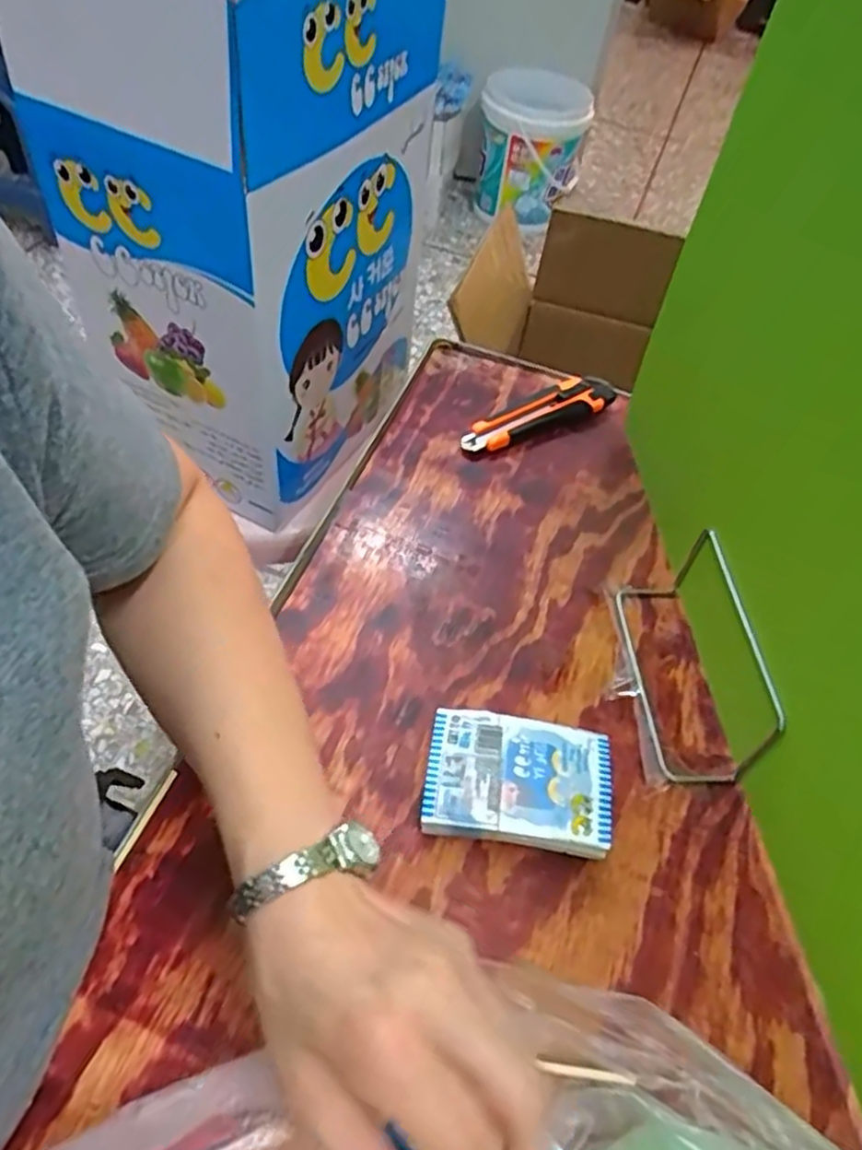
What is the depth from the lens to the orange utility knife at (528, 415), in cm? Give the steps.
Edges: (459, 443), (610, 386)
True span parallel to the image plane ≈ 14.3 cm
Span in pixels = √((610 − 459)² + (443 − 386)²) = 161 px
Focal length ≈ 730 px
Distance = focal length × true span / span in pixels = 730 × 14.3 / 161 = 64.8 cm
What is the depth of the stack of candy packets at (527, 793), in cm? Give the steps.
Edges: (425, 767), (613, 797)
True span parallel to the image plane ≈ 11.2 cm
Span in pixels = √((613 − 425)² + (797 − 767)²) = 190 px
Distance = focal length × true span / span in pixels = 730 × 11.2 / 190 = 43.0 cm
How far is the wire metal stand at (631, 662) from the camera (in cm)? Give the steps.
Edges: (708, 528), (668, 783)
True span parallel to the image plane ≈ 16.7 cm
Span in pixels = √((708 − 668)² + (783 − 528)²) = 258 px
Distance = focal length × true span / span in pixels = 730 × 16.7 / 258 = 47.3 cm
